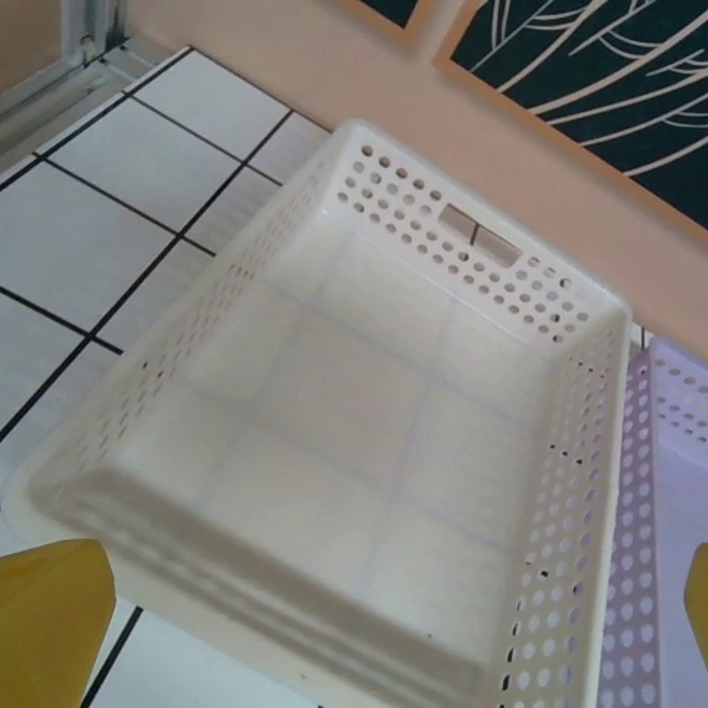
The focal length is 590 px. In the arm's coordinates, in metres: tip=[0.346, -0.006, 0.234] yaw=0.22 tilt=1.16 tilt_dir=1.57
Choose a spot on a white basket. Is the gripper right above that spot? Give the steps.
White basket: at (342, 468)
Where the gripper would land: (169, 707)
Offset right in the image ≈ 0.072 m
Offset up in the image ≈ 0.129 m
Image right, in the arm's axes = (cos(yaw), sin(yaw)) = (cos(0.22), sin(0.22)) = (0.976, 0.218)
Image up, in the arm's axes = (-sin(yaw), cos(yaw)) = (-0.218, 0.976)
Move = offset right × image right + offset up × image up = 0.072 × (0.976, 0.218) + 0.129 × (-0.218, 0.976) = (0.042, 0.142) m
New position = tip + move = (0.346, -0.006) + (0.042, 0.142) = (0.388, 0.136) m
Length of the move = √(0.042² + 0.142²) = 0.148 m
Lined up (within 0.02 m)? 0.148 ≥ 0.02, so no
